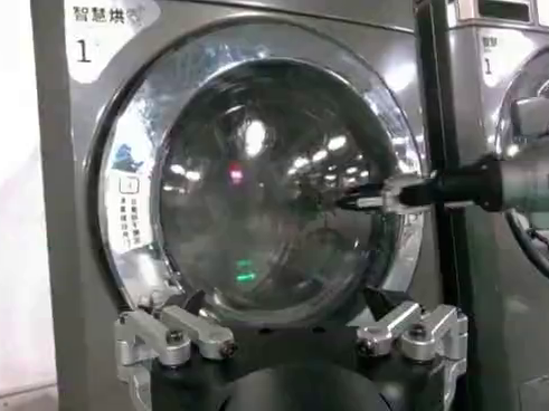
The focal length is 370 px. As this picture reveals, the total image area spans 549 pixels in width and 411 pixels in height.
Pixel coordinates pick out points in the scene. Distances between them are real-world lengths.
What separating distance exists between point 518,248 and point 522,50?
43.2cm

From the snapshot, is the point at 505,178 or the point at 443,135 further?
the point at 443,135

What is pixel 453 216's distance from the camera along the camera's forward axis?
2.417 feet

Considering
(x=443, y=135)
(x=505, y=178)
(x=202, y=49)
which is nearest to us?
(x=505, y=178)

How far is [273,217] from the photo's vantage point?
60.5 cm

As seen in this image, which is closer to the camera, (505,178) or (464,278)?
(505,178)

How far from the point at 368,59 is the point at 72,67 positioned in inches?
18.81

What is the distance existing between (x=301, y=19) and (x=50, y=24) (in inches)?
14.66

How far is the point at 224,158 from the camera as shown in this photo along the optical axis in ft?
1.92

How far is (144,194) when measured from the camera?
20.42 inches

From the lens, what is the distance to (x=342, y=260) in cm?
61.7

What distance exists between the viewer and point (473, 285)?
0.74 m

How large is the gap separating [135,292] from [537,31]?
985mm

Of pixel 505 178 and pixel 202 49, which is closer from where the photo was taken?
pixel 505 178

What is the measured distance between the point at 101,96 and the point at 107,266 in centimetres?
23.0

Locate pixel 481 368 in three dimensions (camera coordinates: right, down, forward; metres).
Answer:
(0.417, 0.328, 0.739)

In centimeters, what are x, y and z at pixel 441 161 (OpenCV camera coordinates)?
(35.3, -9.3, 78.6)

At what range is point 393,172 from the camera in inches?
25.99

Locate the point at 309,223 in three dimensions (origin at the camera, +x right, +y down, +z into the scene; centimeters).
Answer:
(5.8, 3.1, 62.1)

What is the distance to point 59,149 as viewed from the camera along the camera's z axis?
0.49 m

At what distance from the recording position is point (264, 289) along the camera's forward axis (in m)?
0.58

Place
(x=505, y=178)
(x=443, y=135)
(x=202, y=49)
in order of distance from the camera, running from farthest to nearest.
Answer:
(x=443, y=135) → (x=202, y=49) → (x=505, y=178)

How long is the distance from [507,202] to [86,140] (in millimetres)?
519
